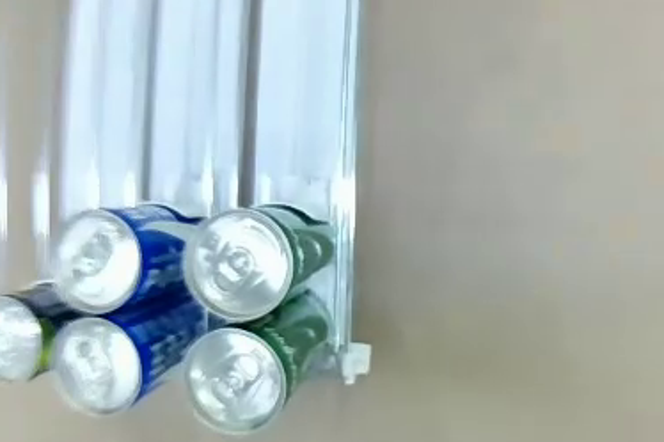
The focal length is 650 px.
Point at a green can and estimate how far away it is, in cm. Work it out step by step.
Position in the image: (244, 371)
Opposite edges: (244, 323), (281, 409)
Size in the image = √((281 − 244)² + (409 − 323)²) = 94 px
Physical size ≈ 4.3 cm
Distance from the camera = focal length × physical size / size in the image = 650 × 4.3 / 94 = 29.7 cm
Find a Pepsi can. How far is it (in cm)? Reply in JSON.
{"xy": [118, 260], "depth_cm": 29.3}
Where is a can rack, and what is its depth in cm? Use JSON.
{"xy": [212, 66], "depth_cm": 41.0}
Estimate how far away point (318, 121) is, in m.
0.407
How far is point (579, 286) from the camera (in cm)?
40.8
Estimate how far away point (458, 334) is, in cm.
42.2
